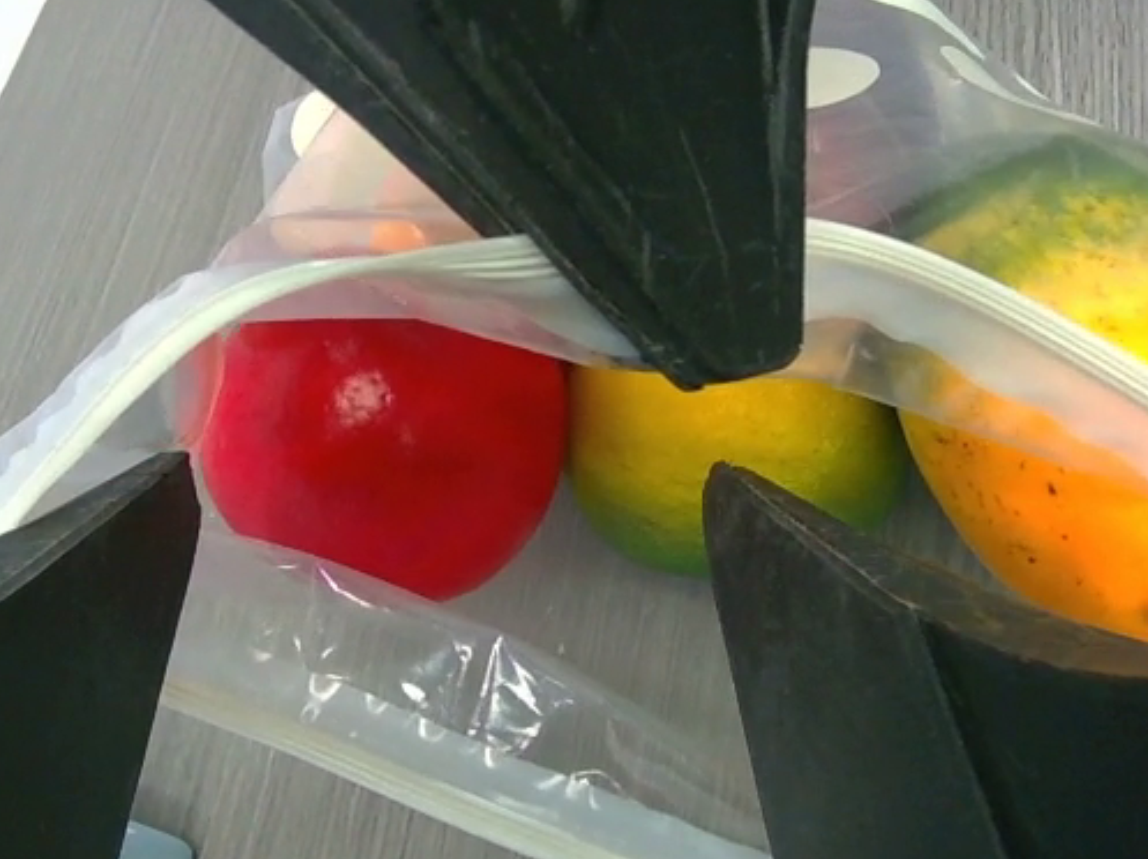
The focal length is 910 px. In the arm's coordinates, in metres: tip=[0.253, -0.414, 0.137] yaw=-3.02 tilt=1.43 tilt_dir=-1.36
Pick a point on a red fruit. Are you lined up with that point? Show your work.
Red fruit: at (382, 451)
Going straight down, the gripper lands at: (448, 476)
Error right in the picture ≈ -0.022 m
Error up in the picture ≈ 0.014 m
Picture right, in the arm's axes = (cos(yaw), sin(yaw)) = (cos(-3.02), sin(-3.02)) = (-0.993, -0.121)
Picture up, in the arm's axes = (-sin(yaw), cos(yaw)) = (0.121, -0.993)
Move = error right × picture right + error up × picture up = -0.022 × (-0.993, -0.121) + 0.014 × (0.121, -0.993) = (0.024, -0.011) m
Target = tip + move = (0.253, -0.414) + (0.024, -0.011) = (0.277, -0.425) m
Distance to move = √(0.024² + (-0.011)²) = 0.026 m
Lined up (within 0.02 m)? 0.026 ≥ 0.02, so no
